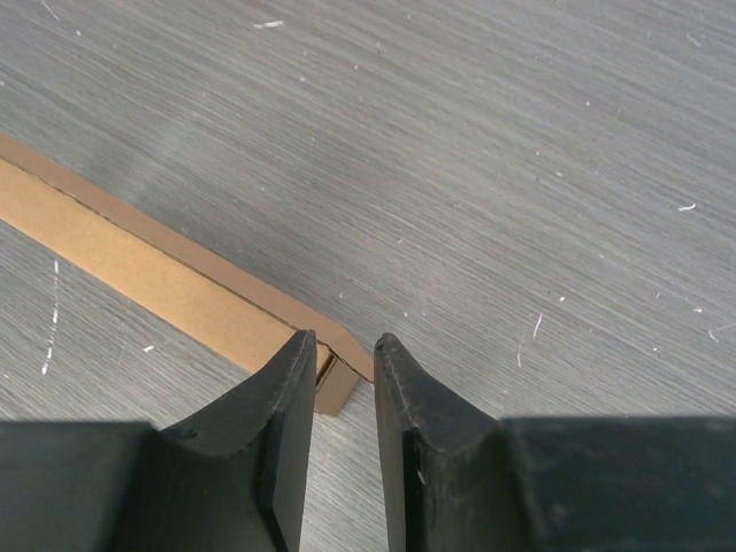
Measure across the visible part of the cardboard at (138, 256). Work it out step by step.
Physical size ≈ 3.2 cm
Edge pixels: (118, 291), (158, 222)
Size in the image = sqrt((158 - 118)^2 + (291 - 222)^2) = 80 px
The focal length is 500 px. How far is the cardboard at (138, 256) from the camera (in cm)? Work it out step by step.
Distance = focal length * physical size / size in the image = 500 * 3.2 / 80 = 20.0 cm
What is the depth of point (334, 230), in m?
0.349
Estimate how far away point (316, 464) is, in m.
0.307
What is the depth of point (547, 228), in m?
0.341
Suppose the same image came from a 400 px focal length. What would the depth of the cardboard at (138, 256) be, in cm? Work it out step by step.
Distance = focal length * physical size / size in the image = 400 * 3.2 / 80 = 16.0 cm
